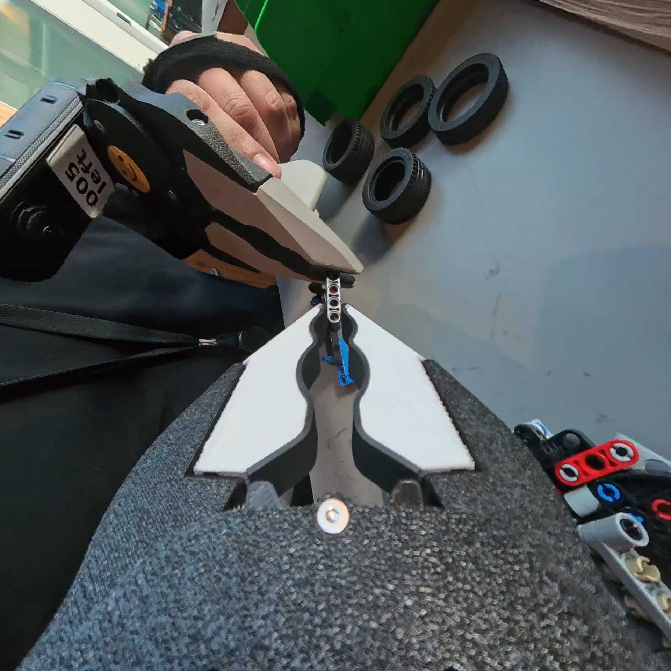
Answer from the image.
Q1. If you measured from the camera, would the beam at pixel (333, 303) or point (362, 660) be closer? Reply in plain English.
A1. In the comparison between the beam at pixel (333, 303) and point (362, 660), the closer to the camera is point (362, 660).

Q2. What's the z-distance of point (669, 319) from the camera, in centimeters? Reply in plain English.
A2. The estimated depth of point (669, 319) from the camera is 10.2 cm.

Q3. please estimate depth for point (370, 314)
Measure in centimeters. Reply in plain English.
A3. Point (370, 314) is at a depth of 20.8 cm.

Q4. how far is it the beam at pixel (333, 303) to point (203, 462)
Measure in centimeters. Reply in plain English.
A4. The Euclidean distance from the beam at pixel (333, 303) to point (203, 462) measures 9.8 cm.

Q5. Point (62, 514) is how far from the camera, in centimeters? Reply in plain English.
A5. Point (62, 514) sits 17.1 cm from the camera.

